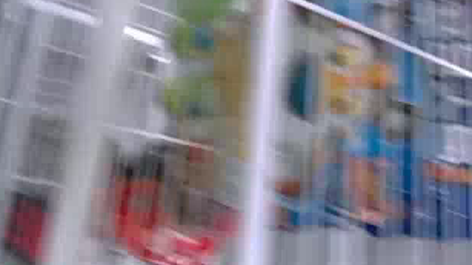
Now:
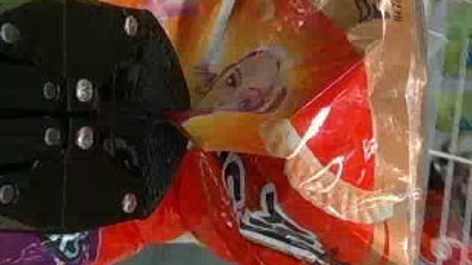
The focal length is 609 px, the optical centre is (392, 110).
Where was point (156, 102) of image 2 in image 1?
moved
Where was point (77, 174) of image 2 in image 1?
moved
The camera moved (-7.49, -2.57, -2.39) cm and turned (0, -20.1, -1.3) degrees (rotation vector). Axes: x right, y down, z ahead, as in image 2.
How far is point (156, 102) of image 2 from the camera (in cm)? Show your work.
In image 1: it moved, so can't triangulate
Depth by eye ≈ 16.2 cm
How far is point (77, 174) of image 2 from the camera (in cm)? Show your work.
In image 1: it moved, so can't triangulate
Depth by eye ≈ 13.5 cm
